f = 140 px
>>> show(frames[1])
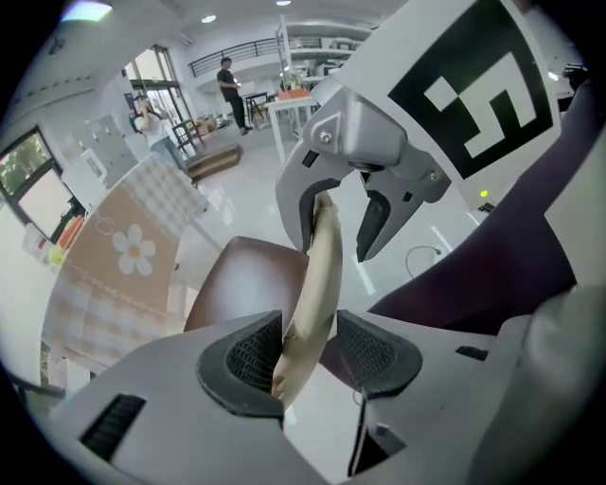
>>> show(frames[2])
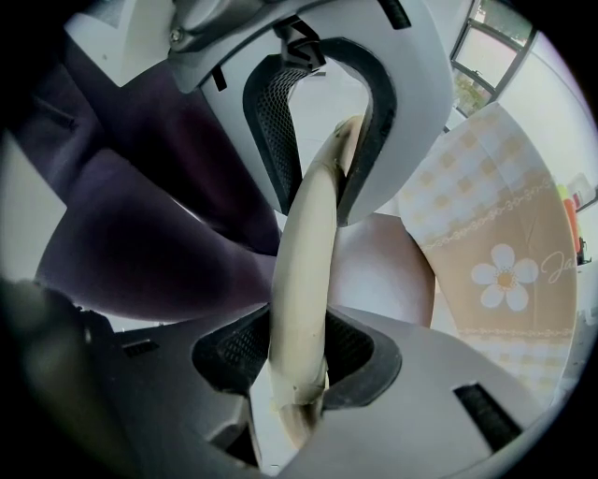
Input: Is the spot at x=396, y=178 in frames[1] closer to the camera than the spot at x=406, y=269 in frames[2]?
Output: Yes.
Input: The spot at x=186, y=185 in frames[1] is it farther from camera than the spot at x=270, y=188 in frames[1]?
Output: No.
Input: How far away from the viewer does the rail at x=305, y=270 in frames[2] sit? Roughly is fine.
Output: 3 inches.
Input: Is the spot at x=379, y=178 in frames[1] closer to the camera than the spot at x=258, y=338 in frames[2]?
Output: No.
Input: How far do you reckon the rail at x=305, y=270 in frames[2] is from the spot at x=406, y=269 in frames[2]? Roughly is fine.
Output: 16 inches.
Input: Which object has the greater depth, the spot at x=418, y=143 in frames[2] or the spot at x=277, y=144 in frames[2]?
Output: The spot at x=277, y=144 in frames[2].
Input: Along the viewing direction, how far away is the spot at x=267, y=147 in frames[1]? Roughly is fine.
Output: 85 inches.
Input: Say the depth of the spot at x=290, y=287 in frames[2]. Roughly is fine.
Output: 3 inches.
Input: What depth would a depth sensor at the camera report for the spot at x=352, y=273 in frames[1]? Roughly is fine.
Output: 33 inches.
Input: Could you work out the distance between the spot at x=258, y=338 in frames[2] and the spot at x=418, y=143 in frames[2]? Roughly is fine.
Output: 5 inches.
